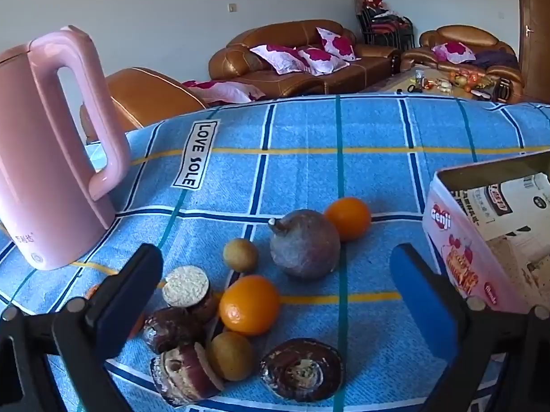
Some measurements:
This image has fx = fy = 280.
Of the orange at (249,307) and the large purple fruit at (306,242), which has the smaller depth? The closer one is the orange.
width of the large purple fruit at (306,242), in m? The large purple fruit at (306,242): about 0.045 metres.
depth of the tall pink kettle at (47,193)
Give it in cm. It's about 18.6 centimetres away.
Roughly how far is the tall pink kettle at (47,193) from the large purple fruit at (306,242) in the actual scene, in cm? 22.9 centimetres
